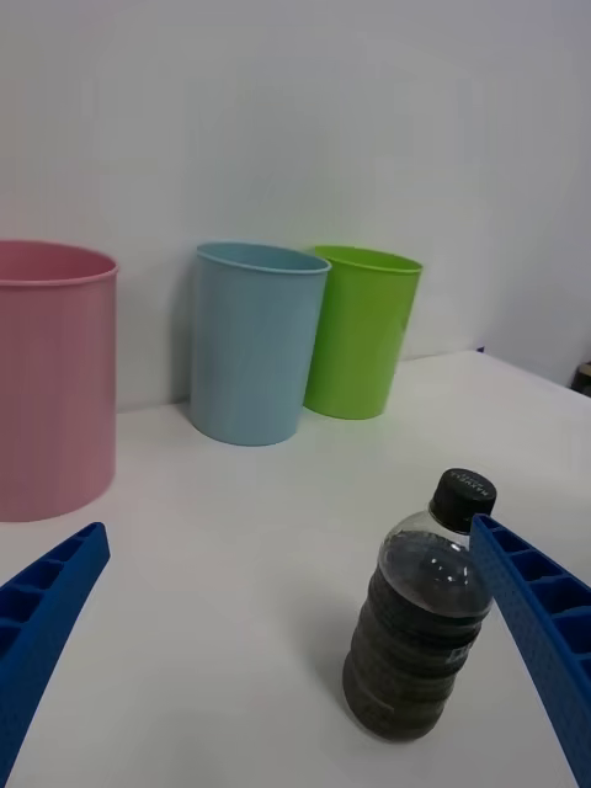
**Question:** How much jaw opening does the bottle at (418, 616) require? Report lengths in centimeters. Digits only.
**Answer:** 6.5

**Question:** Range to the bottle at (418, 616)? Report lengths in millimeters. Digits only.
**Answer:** 263

